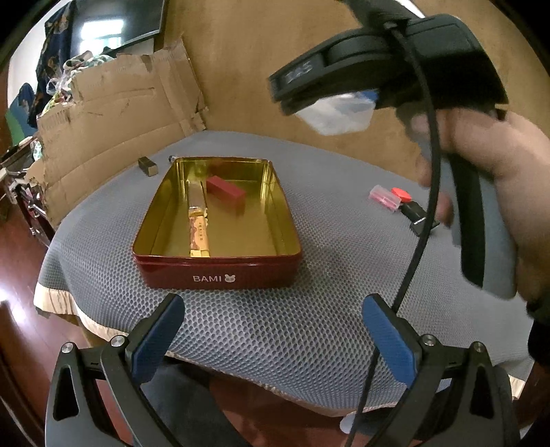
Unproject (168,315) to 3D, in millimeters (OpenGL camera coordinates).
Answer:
(-50, -39, -87)

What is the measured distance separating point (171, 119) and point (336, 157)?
54.5cm

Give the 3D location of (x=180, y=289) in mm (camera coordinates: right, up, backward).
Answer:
(-100, -60, -210)

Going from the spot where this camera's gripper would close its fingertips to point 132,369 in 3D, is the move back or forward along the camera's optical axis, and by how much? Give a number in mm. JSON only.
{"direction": "back", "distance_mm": 77}

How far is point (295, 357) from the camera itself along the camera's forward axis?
18.0 cm

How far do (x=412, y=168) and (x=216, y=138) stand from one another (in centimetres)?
62.8

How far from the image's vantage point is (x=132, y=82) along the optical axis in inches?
15.76

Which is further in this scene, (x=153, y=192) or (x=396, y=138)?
(x=396, y=138)

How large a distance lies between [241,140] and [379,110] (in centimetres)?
41.9

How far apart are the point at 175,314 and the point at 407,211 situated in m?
0.462

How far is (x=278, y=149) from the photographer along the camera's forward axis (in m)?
0.547

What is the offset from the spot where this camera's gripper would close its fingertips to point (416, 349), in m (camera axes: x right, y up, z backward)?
(0.054, -0.009, 0.073)

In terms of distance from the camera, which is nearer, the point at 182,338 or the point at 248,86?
the point at 182,338

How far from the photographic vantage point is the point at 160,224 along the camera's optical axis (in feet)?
0.845

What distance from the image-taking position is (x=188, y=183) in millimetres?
347

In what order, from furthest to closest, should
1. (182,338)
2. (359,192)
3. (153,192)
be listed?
(359,192) > (153,192) > (182,338)

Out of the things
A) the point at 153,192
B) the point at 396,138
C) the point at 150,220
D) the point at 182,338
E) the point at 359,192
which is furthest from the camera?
the point at 396,138

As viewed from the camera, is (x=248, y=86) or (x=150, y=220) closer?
(x=150, y=220)

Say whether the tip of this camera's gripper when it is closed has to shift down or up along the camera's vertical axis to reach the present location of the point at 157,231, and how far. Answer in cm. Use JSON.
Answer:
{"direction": "up", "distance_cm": 3.9}

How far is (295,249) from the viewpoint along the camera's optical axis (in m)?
0.220

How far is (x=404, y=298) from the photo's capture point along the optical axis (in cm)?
24.3

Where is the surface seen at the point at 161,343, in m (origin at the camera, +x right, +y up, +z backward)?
(-0.051, -0.050, -0.077)

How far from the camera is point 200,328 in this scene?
0.611ft

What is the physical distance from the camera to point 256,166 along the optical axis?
365 millimetres

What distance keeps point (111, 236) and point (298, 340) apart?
280 millimetres

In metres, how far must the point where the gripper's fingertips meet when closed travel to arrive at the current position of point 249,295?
0.100

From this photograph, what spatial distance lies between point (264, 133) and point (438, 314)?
0.650 meters
